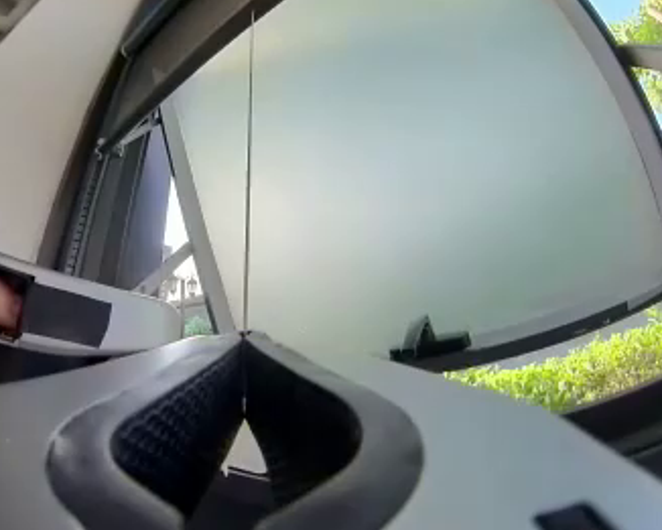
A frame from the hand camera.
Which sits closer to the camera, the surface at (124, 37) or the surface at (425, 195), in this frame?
surface at (425, 195)
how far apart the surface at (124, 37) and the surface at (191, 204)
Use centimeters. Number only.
56.1
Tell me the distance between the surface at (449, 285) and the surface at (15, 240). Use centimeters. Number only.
67.8
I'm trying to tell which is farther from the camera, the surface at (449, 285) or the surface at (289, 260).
surface at (289, 260)
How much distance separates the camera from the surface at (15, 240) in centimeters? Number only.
32.9
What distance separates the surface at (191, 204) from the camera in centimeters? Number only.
60.3
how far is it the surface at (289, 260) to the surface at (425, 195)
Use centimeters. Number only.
25.7
